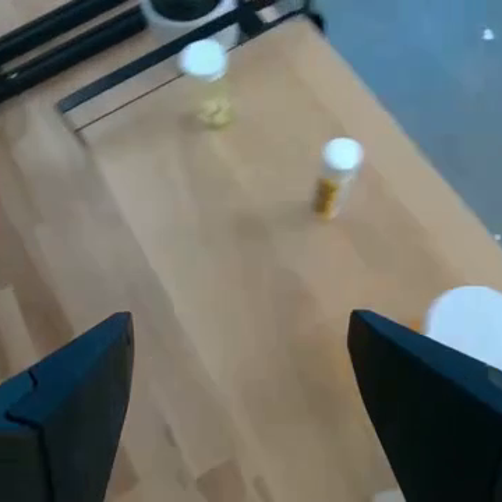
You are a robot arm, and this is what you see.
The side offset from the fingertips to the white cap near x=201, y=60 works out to 1.3 centimeters left.
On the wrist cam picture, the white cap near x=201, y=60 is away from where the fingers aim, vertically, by 6.8 centimeters up.
